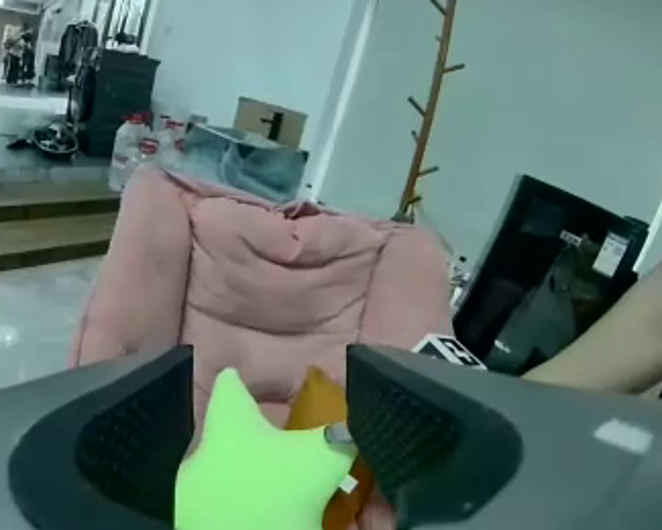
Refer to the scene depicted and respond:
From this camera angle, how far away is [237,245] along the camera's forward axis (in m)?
0.506

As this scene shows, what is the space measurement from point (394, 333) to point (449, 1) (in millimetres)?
1122

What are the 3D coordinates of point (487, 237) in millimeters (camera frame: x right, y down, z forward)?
(785, -115, 1509)

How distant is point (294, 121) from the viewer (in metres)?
1.623

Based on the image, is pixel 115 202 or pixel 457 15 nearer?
pixel 457 15

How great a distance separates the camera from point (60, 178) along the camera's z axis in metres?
1.432

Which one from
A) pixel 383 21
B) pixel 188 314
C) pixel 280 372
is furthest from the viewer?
pixel 383 21

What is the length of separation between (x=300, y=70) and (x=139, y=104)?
1.338m

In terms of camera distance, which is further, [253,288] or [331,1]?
[331,1]

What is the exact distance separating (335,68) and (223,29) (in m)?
1.073

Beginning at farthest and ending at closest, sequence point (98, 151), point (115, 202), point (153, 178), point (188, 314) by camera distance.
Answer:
point (98, 151) → point (115, 202) → point (188, 314) → point (153, 178)

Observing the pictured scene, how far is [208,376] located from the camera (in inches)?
20.19

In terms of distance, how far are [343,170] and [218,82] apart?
1.156m

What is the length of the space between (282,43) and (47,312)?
76.59 inches

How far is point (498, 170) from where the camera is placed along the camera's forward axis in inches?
55.39

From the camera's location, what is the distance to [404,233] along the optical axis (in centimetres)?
65.5

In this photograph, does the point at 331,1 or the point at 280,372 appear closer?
the point at 280,372

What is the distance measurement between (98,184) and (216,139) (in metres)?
1.039

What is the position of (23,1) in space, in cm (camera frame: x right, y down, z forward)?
(-444.1, -377.7, 199.5)

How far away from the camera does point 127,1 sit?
2.493m

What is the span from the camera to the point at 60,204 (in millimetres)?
1301

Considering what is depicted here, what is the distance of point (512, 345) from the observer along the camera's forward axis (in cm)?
90.0

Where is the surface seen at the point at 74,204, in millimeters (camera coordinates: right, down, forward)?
(-1483, -297, 1375)
